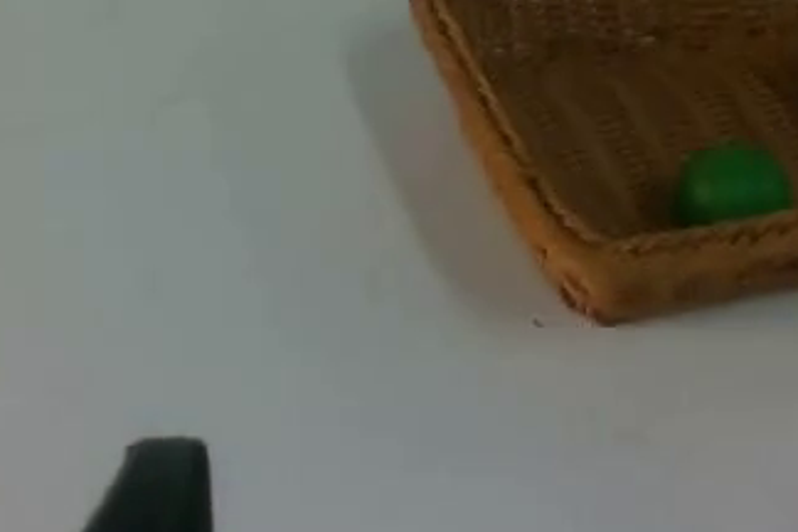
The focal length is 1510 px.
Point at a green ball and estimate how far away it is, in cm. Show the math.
Location: (730, 183)
Edges: (678, 190), (785, 172)
Size in the image = sqrt((785 - 678)^2 + (190 - 172)^2) = 109 px
Real size ≈ 4.0 cm
Depth = focal length * real size / size in the image = 1510 * 4.0 / 109 = 55.4 cm
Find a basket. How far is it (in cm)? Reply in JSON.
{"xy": [599, 55], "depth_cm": 68.4}
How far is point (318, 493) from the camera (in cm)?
53.1
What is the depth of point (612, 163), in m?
0.634
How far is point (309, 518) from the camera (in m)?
0.524
